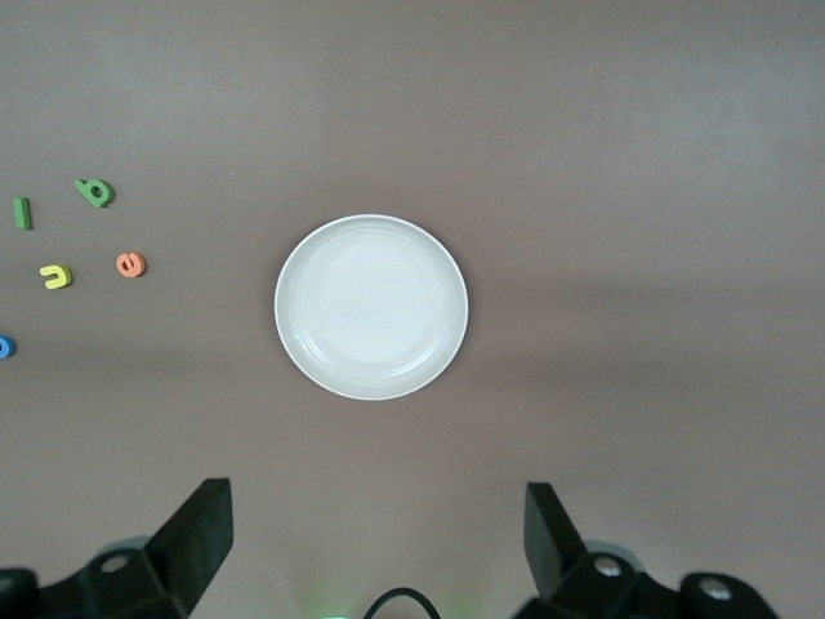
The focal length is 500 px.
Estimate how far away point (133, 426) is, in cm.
57.4
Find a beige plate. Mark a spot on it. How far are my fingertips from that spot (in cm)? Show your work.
Where the fingertips would meet: pixel (382, 493), depth: about 16.4 cm
Beige plate: pixel (371, 306), depth: about 53.3 cm
Forward = object depth - fingertip depth = 53.3 - 16.4 = 36.9 cm
Right of the fingertips: about -3.6 cm
Down from the fingertips: about -6.5 cm
Total distance = sqrt(forward^2 + right^2 + down^2) = sqrt(36.9^2 + (-3.6)^2 + (-6.5)^2) = 37.6 cm
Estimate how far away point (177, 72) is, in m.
0.47
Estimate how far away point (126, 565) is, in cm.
10.5
